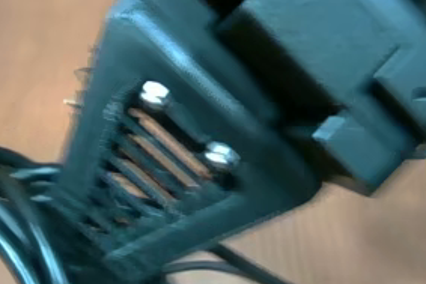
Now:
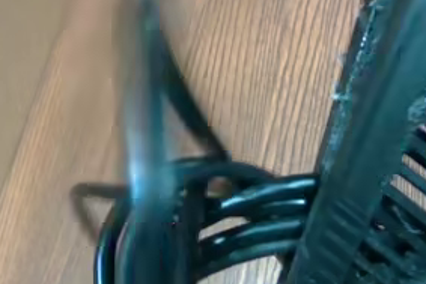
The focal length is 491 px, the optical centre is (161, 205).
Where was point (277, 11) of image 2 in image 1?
hidden
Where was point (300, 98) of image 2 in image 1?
hidden
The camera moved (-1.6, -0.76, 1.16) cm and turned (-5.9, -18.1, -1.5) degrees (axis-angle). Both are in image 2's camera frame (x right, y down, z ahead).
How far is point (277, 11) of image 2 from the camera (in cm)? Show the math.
Match in image 1: hidden, so can't triangulate
Depth by eye ≈ 56.0 cm
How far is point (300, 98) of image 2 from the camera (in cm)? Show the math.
Match in image 1: hidden, so can't triangulate
Depth by eye ≈ 49.9 cm
